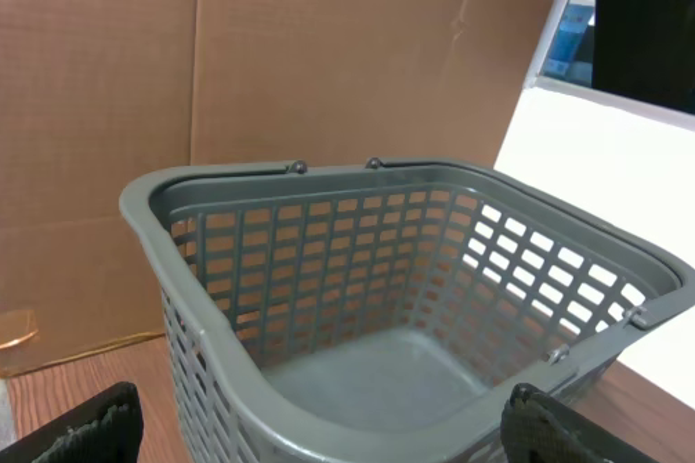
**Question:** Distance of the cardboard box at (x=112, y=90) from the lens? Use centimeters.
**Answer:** 41.0 cm

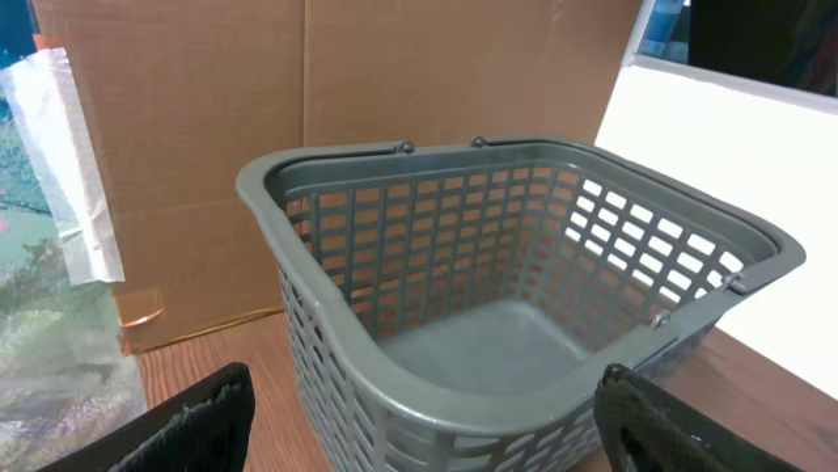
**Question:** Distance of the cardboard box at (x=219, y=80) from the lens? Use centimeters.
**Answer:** 40.4 cm

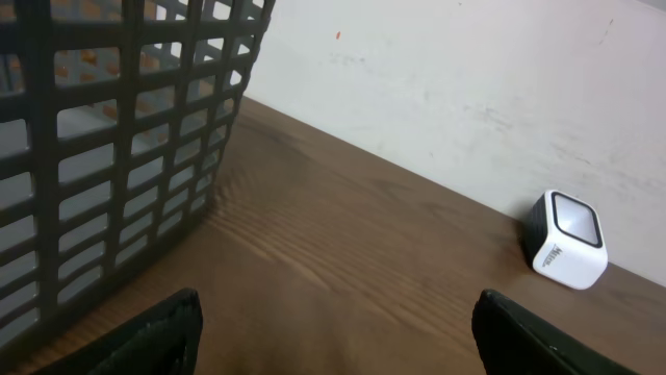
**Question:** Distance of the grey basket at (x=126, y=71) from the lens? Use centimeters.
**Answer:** 13.9 cm

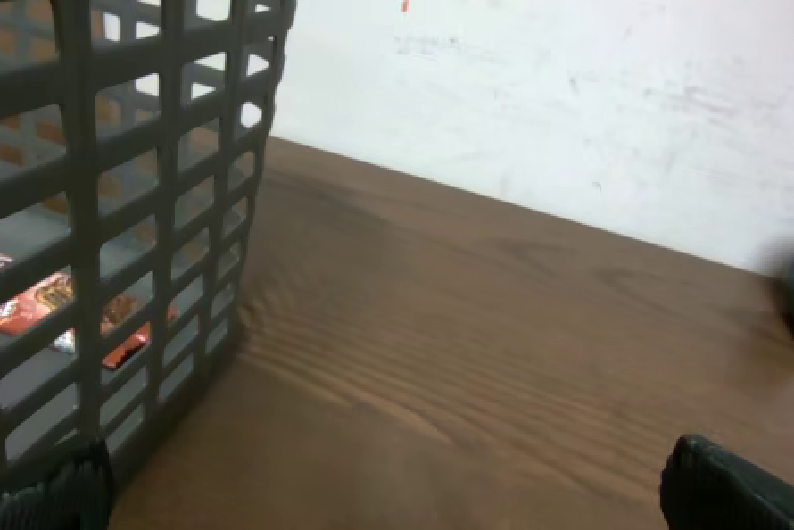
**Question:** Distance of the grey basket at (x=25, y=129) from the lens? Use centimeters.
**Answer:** 34.3 cm

